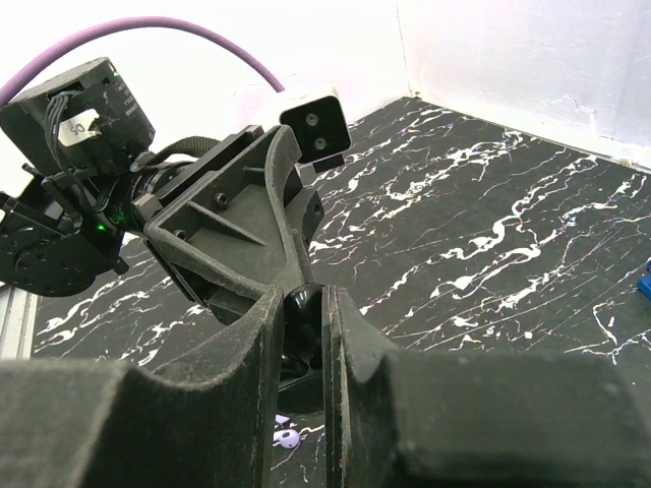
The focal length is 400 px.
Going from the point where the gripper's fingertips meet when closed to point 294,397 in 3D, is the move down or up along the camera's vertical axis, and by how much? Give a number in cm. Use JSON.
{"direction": "down", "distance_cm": 4.2}

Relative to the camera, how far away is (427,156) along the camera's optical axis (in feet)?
1.92

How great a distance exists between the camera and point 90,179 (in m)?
0.23

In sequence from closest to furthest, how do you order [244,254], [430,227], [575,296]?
[244,254]
[575,296]
[430,227]

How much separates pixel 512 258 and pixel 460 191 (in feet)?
0.43

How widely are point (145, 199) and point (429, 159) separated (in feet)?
1.52

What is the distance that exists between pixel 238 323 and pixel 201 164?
138 mm

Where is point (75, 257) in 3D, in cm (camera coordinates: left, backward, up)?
(16.2, -25.7, -0.6)

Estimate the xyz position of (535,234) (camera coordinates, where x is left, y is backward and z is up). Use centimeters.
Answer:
(-21.8, -41.5, 1.4)

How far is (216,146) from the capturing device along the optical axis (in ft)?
0.75

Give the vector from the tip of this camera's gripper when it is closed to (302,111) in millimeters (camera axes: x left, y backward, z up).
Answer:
(7, -106, 104)

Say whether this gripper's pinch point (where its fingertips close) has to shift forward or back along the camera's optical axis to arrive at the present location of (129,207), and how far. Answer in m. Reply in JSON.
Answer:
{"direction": "forward", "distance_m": 0.087}

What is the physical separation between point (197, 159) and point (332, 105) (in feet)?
0.30

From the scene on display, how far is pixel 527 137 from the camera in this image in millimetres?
552

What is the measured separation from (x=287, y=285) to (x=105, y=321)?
43.8cm

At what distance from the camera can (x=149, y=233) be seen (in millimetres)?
184

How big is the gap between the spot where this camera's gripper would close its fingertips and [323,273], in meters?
0.31

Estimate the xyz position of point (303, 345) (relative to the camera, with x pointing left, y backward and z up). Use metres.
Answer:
(0.008, -0.146, -0.035)

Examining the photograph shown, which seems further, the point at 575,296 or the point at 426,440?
the point at 575,296

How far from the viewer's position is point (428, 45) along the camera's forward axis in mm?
689

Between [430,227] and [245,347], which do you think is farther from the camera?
[430,227]

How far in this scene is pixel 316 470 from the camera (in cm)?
29.9

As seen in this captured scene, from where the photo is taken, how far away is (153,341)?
0.45m

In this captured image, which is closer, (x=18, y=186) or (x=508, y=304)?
(x=508, y=304)

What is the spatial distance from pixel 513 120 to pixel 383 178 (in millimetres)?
216

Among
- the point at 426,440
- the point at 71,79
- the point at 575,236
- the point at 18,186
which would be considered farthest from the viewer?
the point at 18,186

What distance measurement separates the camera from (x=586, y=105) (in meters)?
0.50
